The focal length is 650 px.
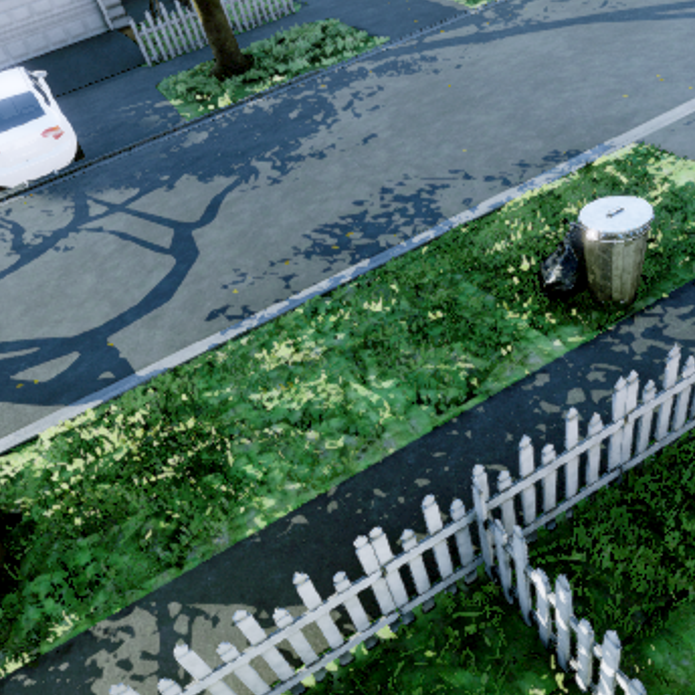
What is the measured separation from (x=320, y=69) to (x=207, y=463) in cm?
1046

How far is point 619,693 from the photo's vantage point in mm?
3754

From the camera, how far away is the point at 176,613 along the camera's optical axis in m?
5.05

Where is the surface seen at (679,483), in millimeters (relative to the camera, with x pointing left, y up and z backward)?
(-2579, -1063, -4784)

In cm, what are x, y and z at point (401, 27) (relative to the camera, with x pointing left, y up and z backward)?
(-126, 707, -1485)

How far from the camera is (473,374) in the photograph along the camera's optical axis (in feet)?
20.5

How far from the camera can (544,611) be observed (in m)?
3.78

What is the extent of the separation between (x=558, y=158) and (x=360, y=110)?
4.21 metres

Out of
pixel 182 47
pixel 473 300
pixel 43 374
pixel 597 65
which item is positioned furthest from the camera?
pixel 182 47

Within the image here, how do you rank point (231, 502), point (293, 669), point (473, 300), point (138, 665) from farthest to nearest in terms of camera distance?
1. point (473, 300)
2. point (231, 502)
3. point (138, 665)
4. point (293, 669)

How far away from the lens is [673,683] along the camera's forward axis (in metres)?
3.72

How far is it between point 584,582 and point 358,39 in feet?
43.1

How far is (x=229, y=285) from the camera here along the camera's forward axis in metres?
8.63

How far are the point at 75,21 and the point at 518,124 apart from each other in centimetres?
1247

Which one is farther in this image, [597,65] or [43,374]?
[597,65]

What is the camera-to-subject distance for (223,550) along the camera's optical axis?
5403 millimetres

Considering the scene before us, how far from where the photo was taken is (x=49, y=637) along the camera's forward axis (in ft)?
17.0

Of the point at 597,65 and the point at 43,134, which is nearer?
the point at 597,65

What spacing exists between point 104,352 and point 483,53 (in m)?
9.18

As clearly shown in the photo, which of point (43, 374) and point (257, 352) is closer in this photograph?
point (257, 352)

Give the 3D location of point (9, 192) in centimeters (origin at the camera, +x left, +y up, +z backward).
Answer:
(623, 281, -1265)

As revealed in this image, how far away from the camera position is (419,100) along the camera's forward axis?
11696 millimetres

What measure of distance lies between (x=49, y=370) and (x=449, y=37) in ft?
34.4
